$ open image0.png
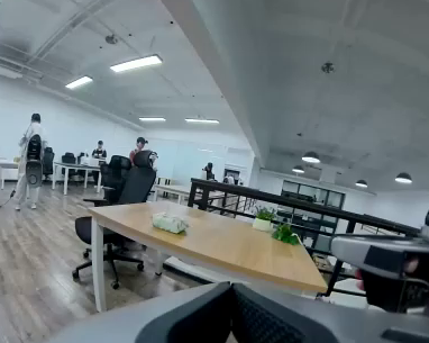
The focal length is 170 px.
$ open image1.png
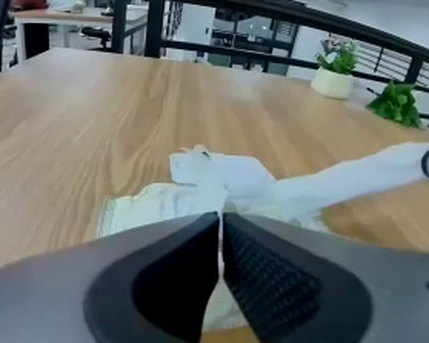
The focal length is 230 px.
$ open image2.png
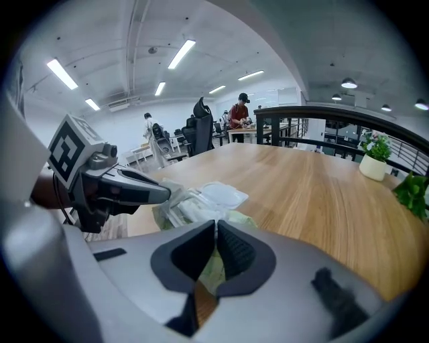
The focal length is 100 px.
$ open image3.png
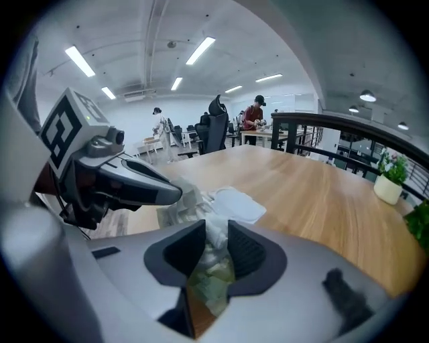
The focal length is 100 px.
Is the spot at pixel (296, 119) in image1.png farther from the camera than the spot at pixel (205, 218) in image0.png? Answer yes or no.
No.
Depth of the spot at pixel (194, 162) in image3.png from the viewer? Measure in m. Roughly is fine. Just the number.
0.5
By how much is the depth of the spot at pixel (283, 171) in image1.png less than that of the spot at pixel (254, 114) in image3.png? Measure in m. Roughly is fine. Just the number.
1.6
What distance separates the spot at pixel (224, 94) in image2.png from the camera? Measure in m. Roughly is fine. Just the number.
4.8
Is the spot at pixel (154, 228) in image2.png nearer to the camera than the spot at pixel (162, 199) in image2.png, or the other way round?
spot at pixel (162, 199) in image2.png
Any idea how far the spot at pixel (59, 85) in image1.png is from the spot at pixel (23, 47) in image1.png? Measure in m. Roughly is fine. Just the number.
1.7
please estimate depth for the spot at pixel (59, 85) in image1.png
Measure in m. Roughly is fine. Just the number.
0.4
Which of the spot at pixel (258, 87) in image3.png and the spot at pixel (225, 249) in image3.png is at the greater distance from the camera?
spot at pixel (258, 87) in image3.png
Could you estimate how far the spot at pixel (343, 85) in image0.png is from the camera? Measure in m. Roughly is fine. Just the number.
2.8
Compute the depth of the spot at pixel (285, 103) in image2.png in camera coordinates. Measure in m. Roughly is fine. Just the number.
3.6
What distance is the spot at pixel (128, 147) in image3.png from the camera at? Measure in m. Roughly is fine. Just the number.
3.8
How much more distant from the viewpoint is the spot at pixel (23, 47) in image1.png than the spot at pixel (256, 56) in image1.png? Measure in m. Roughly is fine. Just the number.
0.4
